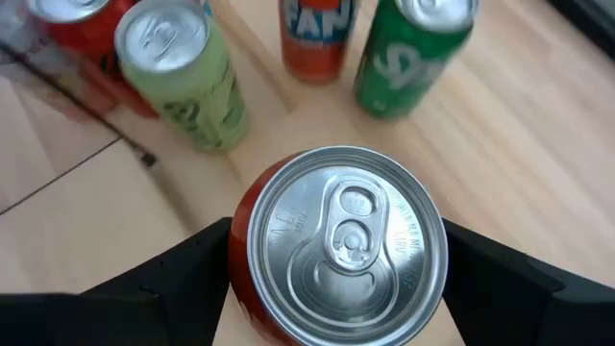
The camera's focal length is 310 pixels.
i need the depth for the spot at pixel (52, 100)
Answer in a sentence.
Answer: In camera coordinates, the spot at pixel (52, 100) has a depth of 25.5 cm.
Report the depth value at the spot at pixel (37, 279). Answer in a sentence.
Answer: The spot at pixel (37, 279) lies at roughly 21.5 cm from the camera.
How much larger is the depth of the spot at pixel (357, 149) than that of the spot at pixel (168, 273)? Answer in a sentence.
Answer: The additional distance from the camera to the spot at pixel (357, 149), beyond the spot at pixel (168, 273), is 2.2 cm.
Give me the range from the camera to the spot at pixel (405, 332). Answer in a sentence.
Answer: The spot at pixel (405, 332) lies at roughly 7.4 cm from the camera.
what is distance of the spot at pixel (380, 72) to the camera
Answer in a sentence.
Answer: The spot at pixel (380, 72) is at a depth of 23.7 cm.
